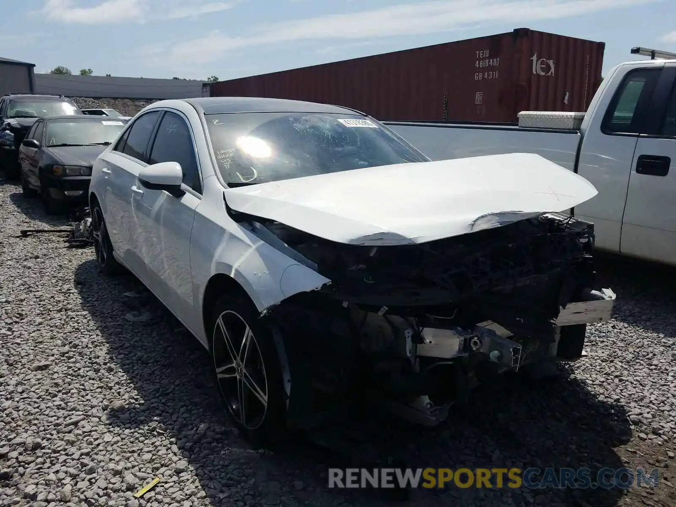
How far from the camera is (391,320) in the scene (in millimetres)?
2449

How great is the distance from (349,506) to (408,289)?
1.01m

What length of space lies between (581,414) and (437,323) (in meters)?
1.40

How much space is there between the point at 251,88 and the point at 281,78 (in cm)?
248

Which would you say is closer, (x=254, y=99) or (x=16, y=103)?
(x=254, y=99)

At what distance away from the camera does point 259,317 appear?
2.53 meters

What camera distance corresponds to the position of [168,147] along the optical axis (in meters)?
4.02

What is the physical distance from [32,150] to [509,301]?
9506 millimetres

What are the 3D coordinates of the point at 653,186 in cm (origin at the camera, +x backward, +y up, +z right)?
(-468, 56, 268)

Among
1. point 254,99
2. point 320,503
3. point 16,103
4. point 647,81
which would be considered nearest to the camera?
point 320,503

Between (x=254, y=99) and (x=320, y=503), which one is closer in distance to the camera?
(x=320, y=503)

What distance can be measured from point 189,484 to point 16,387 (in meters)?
1.62

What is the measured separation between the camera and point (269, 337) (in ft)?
8.36

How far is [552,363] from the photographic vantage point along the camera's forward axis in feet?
11.4

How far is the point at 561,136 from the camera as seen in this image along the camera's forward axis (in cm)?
533

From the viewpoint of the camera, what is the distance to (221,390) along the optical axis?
308 cm

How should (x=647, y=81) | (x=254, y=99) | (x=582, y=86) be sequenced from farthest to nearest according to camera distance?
(x=582, y=86) > (x=647, y=81) > (x=254, y=99)

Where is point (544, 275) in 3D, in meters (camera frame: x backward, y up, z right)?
(-2.75, -0.11, 1.03)

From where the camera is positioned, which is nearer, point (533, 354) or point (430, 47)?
point (533, 354)

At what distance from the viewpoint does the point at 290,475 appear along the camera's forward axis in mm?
2656

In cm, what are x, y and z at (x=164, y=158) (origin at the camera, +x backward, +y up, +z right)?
(-405, 70, -128)

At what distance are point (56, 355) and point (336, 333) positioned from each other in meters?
2.52

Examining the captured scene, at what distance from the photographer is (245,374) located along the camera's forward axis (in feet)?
9.18
